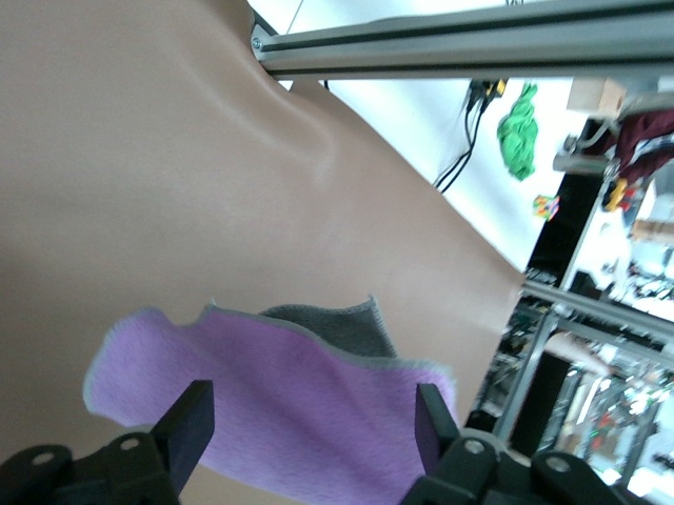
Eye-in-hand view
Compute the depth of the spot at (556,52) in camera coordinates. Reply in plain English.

Maybe 26.4 cm.

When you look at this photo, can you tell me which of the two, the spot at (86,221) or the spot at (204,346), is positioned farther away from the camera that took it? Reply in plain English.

It's the spot at (86,221).

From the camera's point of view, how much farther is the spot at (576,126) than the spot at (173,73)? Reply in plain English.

79.9 cm more distance.

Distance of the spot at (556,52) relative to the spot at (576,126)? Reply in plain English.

The distance is about 116.9 cm.

